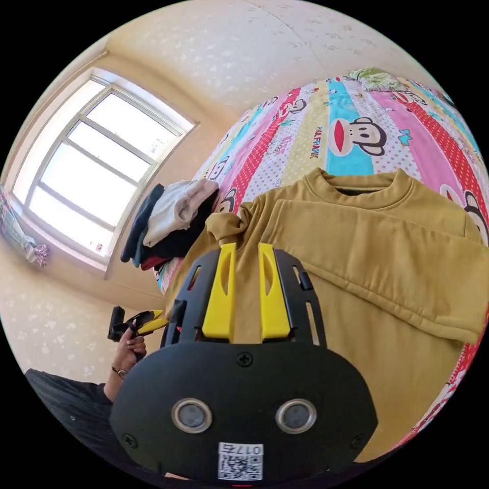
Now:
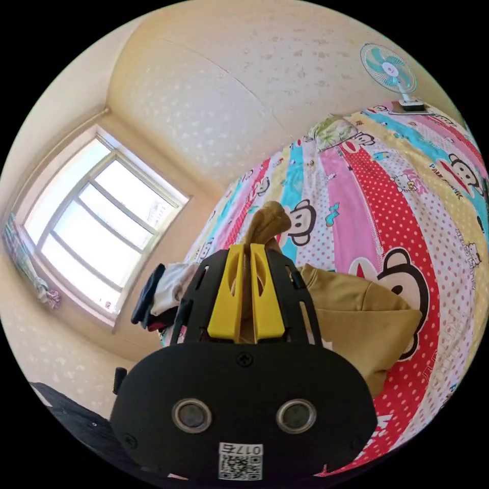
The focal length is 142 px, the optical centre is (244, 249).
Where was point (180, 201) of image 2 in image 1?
[183, 129]
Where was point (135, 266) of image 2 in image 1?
[129, 200]
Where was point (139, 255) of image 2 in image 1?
[134, 188]
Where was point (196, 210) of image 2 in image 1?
[203, 137]
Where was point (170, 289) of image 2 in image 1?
[172, 206]
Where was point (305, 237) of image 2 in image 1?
[378, 148]
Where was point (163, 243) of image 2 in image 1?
[162, 171]
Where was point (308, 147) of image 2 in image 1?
[351, 84]
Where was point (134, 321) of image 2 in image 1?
[124, 258]
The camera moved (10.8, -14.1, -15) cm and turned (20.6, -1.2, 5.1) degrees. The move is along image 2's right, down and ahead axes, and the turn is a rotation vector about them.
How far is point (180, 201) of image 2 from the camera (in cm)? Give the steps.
Match in image 1: (183, 129)
Lens distortion: too large to triangulate
Depth: about 177.5 cm
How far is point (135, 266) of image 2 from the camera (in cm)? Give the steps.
Match in image 1: (129, 200)
Lens distortion: too large to triangulate
Depth: about 134.8 cm
